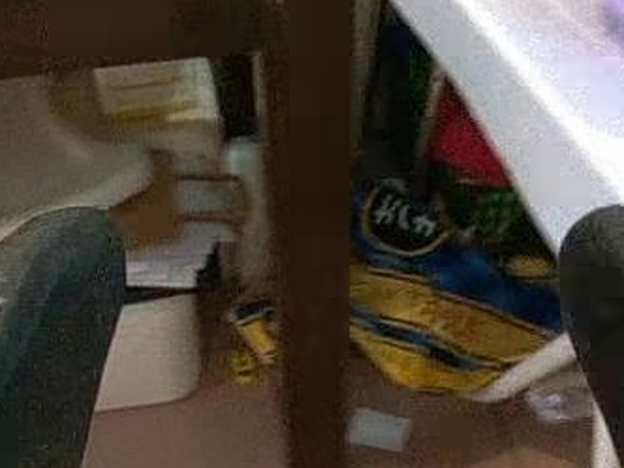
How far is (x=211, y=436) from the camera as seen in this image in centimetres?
96.1

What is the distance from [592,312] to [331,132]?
43.1 cm

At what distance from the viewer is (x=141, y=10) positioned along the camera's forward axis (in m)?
0.431

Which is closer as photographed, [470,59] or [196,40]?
[470,59]

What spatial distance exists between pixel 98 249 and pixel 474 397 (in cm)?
81.0

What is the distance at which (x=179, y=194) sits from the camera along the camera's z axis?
923 mm

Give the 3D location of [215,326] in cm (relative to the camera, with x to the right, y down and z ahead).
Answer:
(-13.6, 12.8, 107.4)

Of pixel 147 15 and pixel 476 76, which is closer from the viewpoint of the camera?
pixel 476 76

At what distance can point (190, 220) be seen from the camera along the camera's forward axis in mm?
891

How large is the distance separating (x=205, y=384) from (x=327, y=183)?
548mm

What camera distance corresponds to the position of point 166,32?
0.446 m

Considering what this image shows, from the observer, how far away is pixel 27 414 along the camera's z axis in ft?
0.225

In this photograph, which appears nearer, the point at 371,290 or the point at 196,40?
the point at 196,40

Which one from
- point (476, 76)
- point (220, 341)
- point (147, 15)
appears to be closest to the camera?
point (476, 76)

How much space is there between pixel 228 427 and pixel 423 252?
1.083 feet

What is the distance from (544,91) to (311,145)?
0.935 feet

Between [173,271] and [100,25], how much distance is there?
1.472ft

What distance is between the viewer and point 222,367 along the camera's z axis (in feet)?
3.409

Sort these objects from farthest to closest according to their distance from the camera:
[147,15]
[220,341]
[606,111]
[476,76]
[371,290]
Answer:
[220,341], [371,290], [147,15], [476,76], [606,111]

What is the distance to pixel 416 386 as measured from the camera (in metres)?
0.882

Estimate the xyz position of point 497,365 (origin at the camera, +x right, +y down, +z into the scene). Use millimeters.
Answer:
(193, 137, 812)

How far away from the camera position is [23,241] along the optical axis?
82 mm

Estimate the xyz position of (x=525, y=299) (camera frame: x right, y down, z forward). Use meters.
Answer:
(0.228, 0.070, 0.831)
